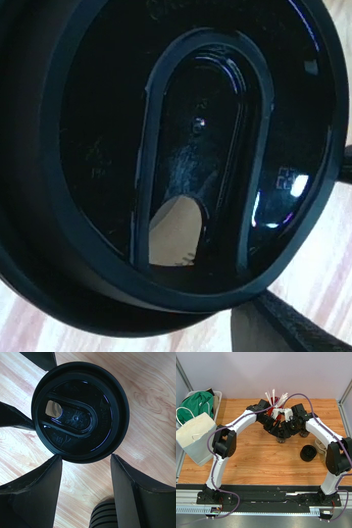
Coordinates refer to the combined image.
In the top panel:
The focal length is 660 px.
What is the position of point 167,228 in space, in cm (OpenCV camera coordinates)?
(-0.2, 1.0, 12.6)

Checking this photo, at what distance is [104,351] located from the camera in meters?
0.245

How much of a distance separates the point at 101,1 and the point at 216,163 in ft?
0.130

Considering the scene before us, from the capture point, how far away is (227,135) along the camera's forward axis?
0.429 feet

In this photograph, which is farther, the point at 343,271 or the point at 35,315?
the point at 343,271

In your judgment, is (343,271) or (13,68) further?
(343,271)

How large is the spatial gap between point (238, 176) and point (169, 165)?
1.5 cm

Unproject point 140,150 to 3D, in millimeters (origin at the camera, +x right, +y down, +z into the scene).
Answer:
(-7, -4, 117)

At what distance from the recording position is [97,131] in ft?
0.366

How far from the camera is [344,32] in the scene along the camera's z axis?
0.296 m

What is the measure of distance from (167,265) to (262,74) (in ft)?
0.132

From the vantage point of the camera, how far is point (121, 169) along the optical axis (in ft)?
0.378

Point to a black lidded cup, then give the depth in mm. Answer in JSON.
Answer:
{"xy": [149, 115], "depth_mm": 117}

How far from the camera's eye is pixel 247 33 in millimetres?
126

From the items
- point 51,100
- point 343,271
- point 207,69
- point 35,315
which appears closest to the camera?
point 51,100

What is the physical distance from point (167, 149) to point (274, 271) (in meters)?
0.032

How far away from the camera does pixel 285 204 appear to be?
0.438 ft

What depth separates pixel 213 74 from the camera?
0.126 meters
